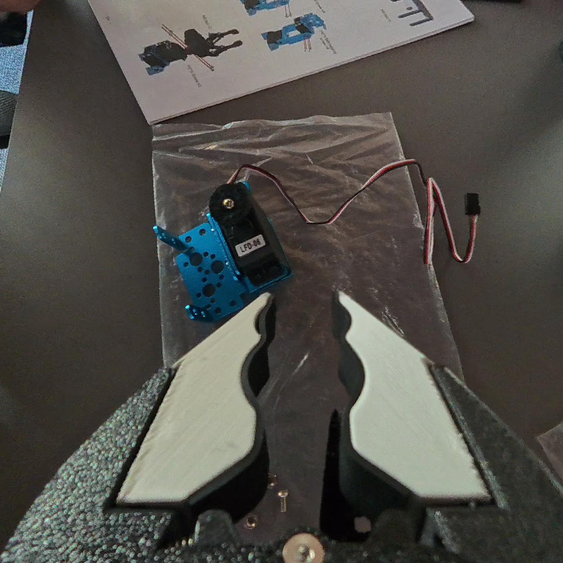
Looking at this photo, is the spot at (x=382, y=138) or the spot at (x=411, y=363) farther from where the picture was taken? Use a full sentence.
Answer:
Of the spot at (x=382, y=138) and the spot at (x=411, y=363), the one farther from the camera is the spot at (x=382, y=138).
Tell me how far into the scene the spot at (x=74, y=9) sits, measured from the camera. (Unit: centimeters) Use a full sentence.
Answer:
From the viewpoint of this photo, the spot at (x=74, y=9) is 31.7 centimetres away.
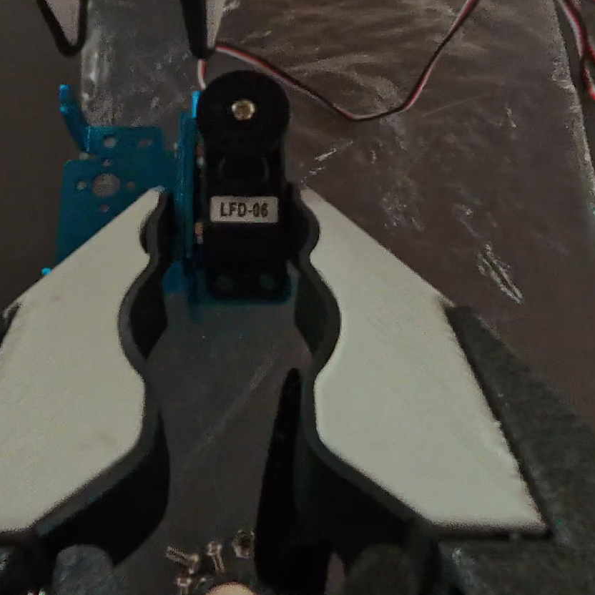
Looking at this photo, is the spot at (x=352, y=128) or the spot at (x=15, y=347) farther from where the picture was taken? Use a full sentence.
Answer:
Of the spot at (x=352, y=128) and the spot at (x=15, y=347), the one farther from the camera is the spot at (x=352, y=128).
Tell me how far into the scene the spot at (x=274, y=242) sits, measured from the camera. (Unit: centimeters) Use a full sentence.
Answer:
From the viewpoint of this photo, the spot at (x=274, y=242) is 12.8 centimetres away.
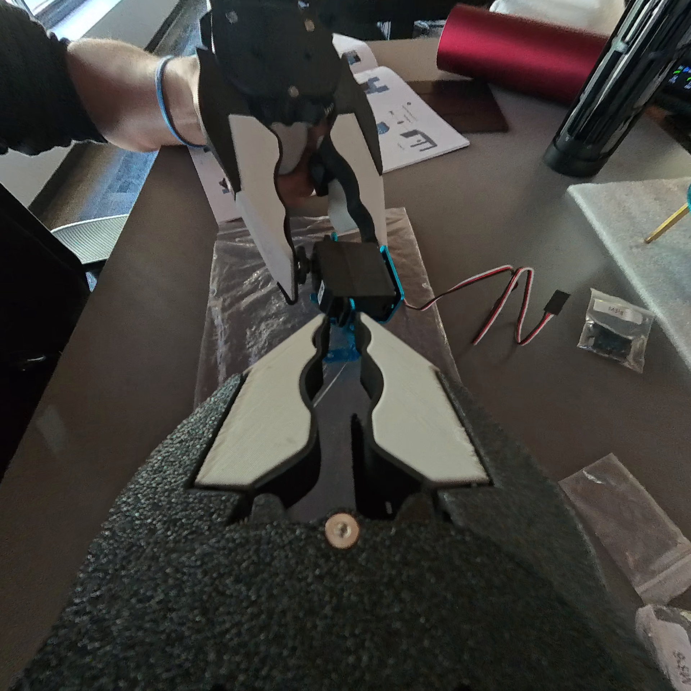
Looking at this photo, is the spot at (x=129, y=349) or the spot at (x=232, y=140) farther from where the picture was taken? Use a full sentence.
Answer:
Of the spot at (x=129, y=349) and the spot at (x=232, y=140), the one farther from the camera is the spot at (x=129, y=349).
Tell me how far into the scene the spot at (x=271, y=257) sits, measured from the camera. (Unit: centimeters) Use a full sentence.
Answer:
From the viewpoint of this photo, the spot at (x=271, y=257) is 16.4 centimetres away.
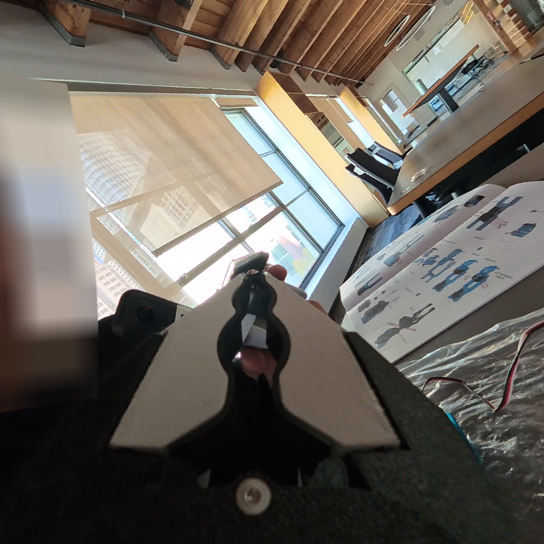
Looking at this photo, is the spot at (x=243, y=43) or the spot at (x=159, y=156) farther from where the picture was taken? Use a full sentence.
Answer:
Of the spot at (x=243, y=43) and the spot at (x=159, y=156), the one farther from the camera is the spot at (x=243, y=43).
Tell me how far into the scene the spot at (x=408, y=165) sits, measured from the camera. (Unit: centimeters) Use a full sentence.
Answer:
From the viewpoint of this photo, the spot at (x=408, y=165) is 154.9 centimetres away.
